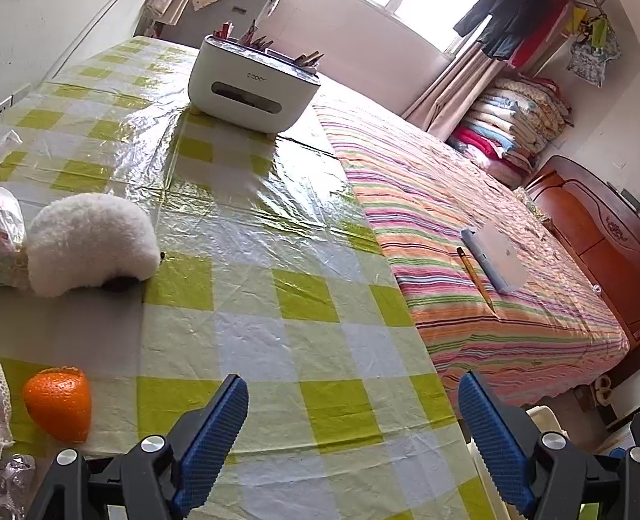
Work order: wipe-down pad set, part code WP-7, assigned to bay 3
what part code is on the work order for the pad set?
The part code is WP-7.
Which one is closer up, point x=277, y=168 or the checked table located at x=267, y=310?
the checked table located at x=267, y=310
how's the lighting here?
Bright daylight, some glare on the plastic
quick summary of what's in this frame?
A tilted view over a green and white checked table with an orange fruit, a fluffy white item and a white box holding pens, next to a bed with a striped cover, with blue-padded gripper jaws at the bottom.
